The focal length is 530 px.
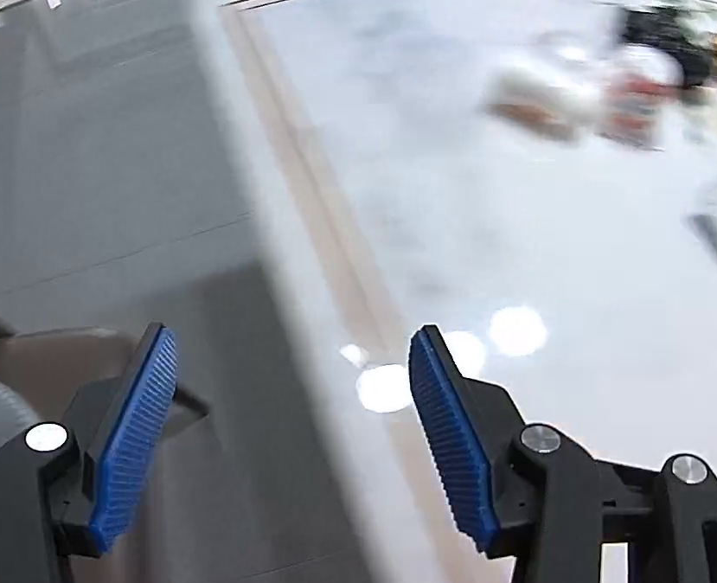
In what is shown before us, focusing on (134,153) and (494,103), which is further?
(134,153)

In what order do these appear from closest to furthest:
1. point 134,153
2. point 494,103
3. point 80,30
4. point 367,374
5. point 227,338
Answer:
point 367,374 < point 494,103 < point 227,338 < point 134,153 < point 80,30

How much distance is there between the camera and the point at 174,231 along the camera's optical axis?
1.218 metres

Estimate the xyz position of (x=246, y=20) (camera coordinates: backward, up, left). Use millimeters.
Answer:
(-486, 275, 110)

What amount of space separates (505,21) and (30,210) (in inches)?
50.84

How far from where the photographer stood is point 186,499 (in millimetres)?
949

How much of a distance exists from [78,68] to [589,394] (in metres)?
1.814

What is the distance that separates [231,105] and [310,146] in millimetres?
86

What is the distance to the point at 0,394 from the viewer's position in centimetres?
49.6

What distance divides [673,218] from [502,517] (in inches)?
15.69

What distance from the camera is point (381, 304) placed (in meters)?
0.346

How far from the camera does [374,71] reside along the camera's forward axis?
1.471ft

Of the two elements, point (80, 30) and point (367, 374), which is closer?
point (367, 374)

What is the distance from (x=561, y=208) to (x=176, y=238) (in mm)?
1016

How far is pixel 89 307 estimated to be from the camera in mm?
1123

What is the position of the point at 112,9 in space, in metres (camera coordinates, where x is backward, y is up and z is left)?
(-1.681, 1.064, 0.937)

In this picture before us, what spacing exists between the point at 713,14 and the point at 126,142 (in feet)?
4.626

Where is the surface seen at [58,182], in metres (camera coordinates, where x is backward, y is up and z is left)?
(-1.286, 0.280, 0.826)

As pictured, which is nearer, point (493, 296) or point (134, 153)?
point (493, 296)

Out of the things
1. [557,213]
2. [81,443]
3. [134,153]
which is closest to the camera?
[81,443]

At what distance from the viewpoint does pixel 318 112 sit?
42.4cm

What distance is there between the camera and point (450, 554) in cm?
27.6

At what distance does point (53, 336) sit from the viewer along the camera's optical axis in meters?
0.631
